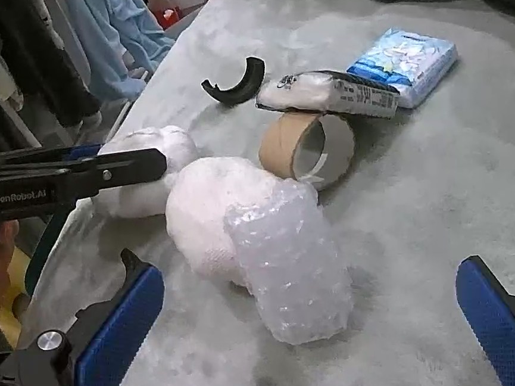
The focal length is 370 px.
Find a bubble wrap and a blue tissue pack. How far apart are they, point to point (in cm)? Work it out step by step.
Bubble wrap: at (297, 277), depth ≈ 12.4 cm
Blue tissue pack: at (410, 62), depth ≈ 24.3 cm
Offset in the image plane ≈ 13.1 cm
Depth offset = 24.3 - 12.4 = 11.9 cm
Distance = sqrt(offset in the image plane^2 + depth offset^2) = sqrt(13.1^2 + 11.9^2) = 17.7 cm
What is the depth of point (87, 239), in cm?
21.7
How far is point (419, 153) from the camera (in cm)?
20.5
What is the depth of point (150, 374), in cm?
14.2
